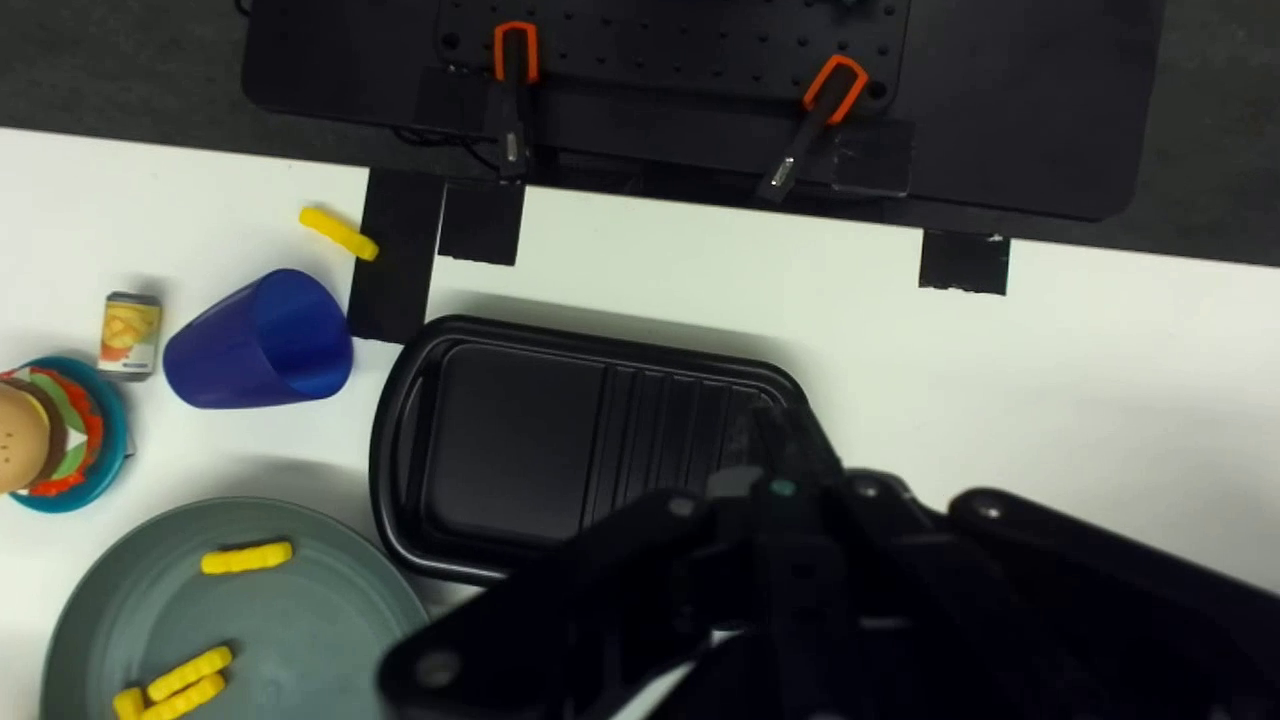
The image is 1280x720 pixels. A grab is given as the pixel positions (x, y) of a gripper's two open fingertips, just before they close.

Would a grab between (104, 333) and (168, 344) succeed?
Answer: Yes

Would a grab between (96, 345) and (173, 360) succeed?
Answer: Yes

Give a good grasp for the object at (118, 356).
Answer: [[96, 322], [177, 350]]

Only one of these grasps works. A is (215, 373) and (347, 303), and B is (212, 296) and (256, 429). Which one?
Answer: B

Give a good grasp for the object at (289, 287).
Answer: [[240, 279], [281, 426]]

